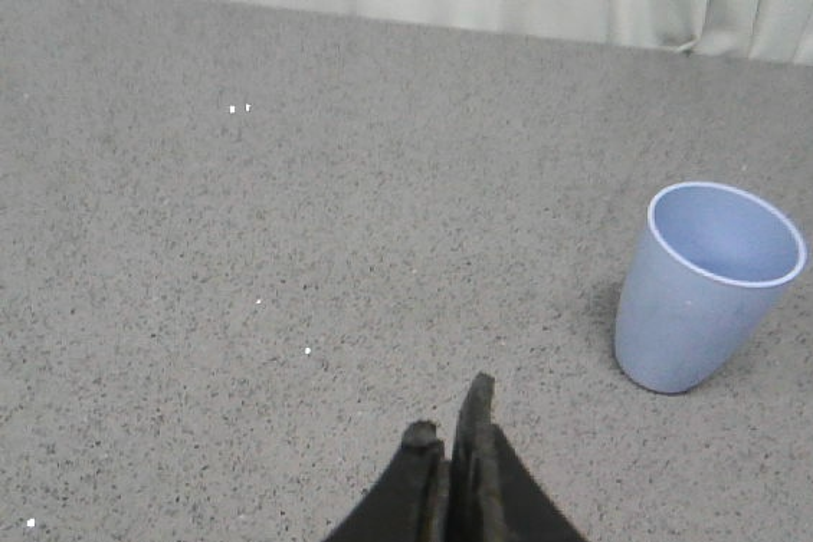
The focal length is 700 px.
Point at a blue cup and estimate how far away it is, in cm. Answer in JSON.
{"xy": [717, 258], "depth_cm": 40.4}
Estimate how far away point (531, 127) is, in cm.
59.4
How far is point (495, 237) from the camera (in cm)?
49.2
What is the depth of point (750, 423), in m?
0.407
